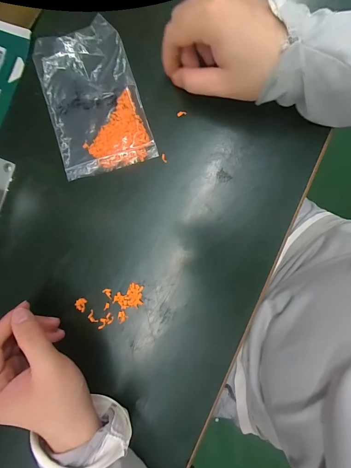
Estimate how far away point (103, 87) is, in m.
0.265
